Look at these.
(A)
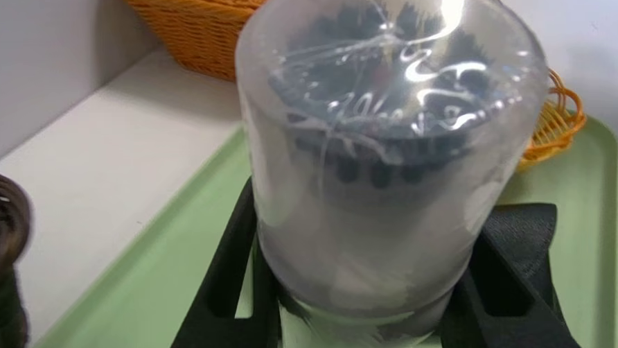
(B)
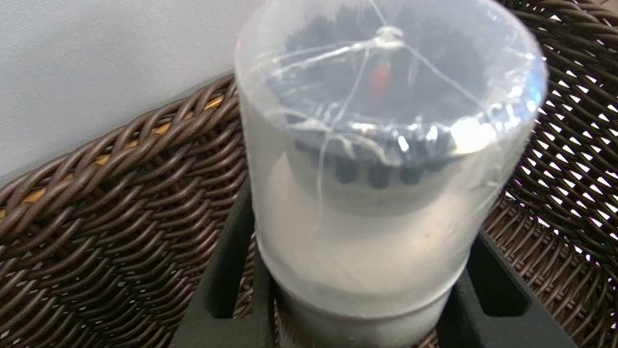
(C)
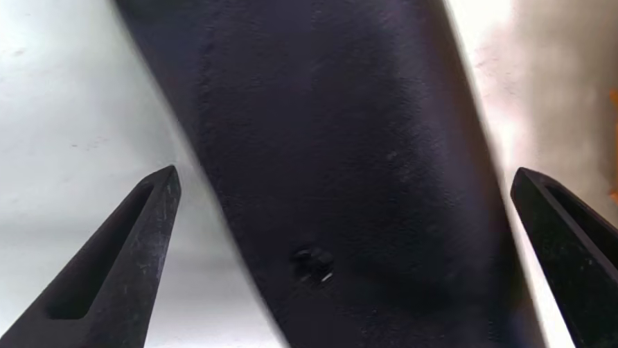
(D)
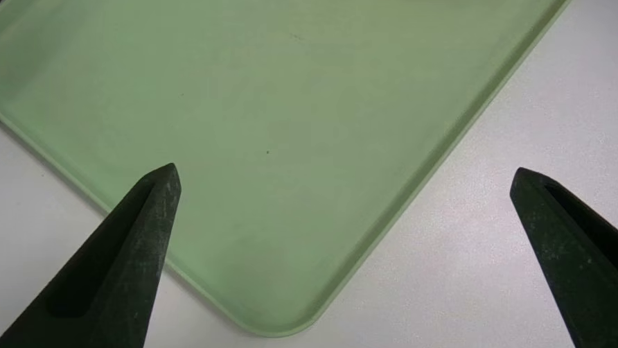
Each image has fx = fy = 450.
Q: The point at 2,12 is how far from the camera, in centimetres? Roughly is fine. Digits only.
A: 28
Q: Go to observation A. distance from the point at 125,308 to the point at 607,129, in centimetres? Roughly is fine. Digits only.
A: 36
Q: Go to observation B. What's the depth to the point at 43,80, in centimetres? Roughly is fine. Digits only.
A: 12
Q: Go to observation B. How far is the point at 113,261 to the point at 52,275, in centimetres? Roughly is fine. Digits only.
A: 2
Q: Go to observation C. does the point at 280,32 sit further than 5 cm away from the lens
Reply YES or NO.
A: YES
